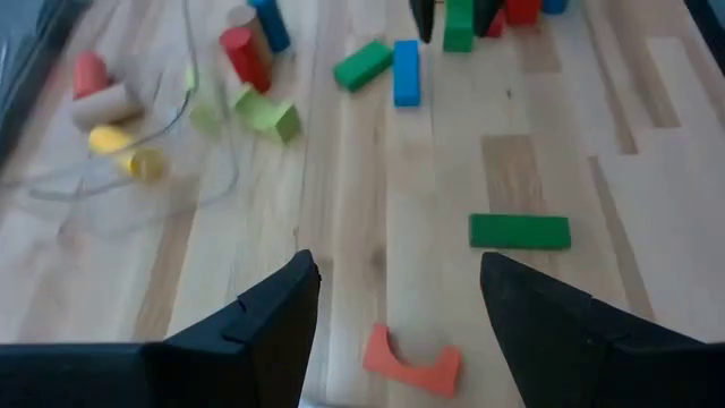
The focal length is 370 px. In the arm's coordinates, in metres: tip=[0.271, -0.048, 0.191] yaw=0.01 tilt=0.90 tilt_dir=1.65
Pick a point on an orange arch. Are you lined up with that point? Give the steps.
Orange arch: at (416, 375)
Going straight down, the gripper lands at: (404, 358)
Offset right in the picture ≈ 0.007 m
Offset up in the picture ≈ -0.011 m
Picture right, in the arm's axes = (cos(yaw), sin(yaw)) = (cos(0.01), sin(0.01)) = (1.000, 0.010)
Picture up, in the arm's axes = (-sin(yaw), cos(yaw)) = (-0.010, 1.000)
Move = offset right × picture right + offset up × picture up = 0.007 × (1.000, 0.010) + (-0.011) × (-0.010, 1.000) = (0.007, -0.011) m
Goal = tip + move = (0.271, -0.048) + (0.007, -0.011) = (0.278, -0.059) m
Distance to move = √(0.007² + (-0.011)²) = 0.013 m
Lined up (within 0.02 m)? 0.013 < 0.02, so yes
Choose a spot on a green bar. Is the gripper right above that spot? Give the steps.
Green bar: at (520, 231)
Going straight down, the gripper lands at: (404, 358)
Offset right in the picture ≈ 0.095 m
Offset up in the picture ≈ 0.091 m
Picture right, in the arm's axes = (cos(yaw), sin(yaw)) = (cos(0.01), sin(0.01)) = (1.000, 0.010)
Picture up, in the arm's axes = (-sin(yaw), cos(yaw)) = (-0.010, 1.000)
Move = offset right × picture right + offset up × picture up = 0.095 × (1.000, 0.010) + 0.091 × (-0.010, 1.000) = (0.094, 0.092) m
Goal = tip + move = (0.271, -0.048) + (0.094, 0.092) = (0.365, 0.044) m
Distance to move = √(0.094² + 0.092²) = 0.132 m
Lined up (within 0.02 m)? 0.132 ≥ 0.02, so no
